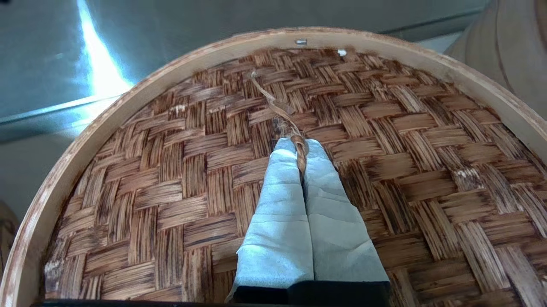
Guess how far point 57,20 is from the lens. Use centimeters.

33.1cm

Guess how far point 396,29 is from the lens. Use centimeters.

35.9cm

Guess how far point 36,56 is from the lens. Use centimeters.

31.5cm

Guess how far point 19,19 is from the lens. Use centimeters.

32.7cm

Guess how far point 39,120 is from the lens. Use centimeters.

29.1cm

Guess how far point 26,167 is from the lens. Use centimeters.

27.8cm

